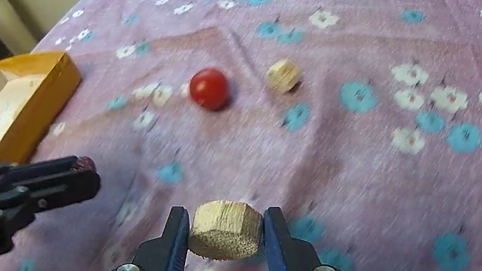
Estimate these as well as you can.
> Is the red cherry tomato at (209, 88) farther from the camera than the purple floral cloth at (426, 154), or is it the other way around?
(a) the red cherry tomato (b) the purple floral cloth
(a)
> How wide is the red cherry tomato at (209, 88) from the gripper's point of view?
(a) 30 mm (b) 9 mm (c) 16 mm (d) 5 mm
(a)
